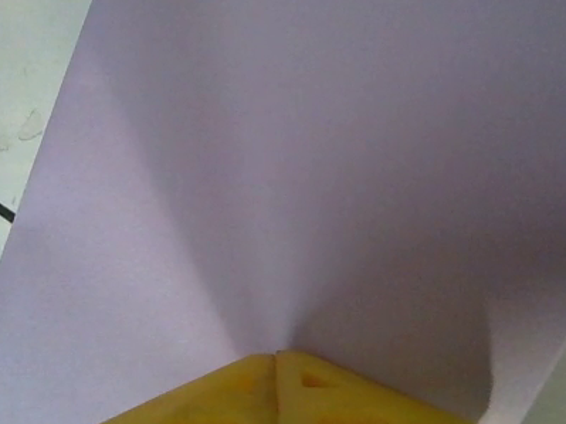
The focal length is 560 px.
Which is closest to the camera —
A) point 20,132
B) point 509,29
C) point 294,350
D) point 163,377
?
point 509,29

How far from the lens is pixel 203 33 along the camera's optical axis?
0.314 ft

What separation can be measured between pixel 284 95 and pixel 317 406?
46 mm

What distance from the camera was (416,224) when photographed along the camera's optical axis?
7.6 centimetres

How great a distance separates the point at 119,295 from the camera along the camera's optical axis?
4.72 inches

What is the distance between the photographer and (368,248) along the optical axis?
0.269 ft

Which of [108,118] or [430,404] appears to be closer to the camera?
[430,404]

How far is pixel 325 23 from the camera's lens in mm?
81

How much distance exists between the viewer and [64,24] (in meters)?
0.129

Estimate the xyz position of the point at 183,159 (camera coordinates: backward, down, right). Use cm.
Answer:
(-10.3, -1.0, -1.8)

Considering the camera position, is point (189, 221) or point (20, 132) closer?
point (189, 221)

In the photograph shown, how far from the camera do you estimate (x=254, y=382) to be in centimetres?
8.1

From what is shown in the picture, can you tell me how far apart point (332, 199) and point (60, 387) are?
94mm

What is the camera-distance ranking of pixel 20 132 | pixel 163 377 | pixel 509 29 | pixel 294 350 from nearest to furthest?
pixel 509 29, pixel 294 350, pixel 163 377, pixel 20 132

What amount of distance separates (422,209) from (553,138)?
0.019m

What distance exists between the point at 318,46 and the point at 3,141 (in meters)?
0.118

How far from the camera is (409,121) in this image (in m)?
0.075

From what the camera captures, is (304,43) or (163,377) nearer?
(304,43)

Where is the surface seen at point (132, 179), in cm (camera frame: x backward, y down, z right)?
(-11.3, -0.7, -3.1)

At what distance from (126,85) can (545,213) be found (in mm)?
81

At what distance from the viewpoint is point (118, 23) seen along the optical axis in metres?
0.110

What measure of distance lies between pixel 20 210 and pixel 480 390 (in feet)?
0.382

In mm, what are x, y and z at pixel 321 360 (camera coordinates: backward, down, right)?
(-88, 23, 6)
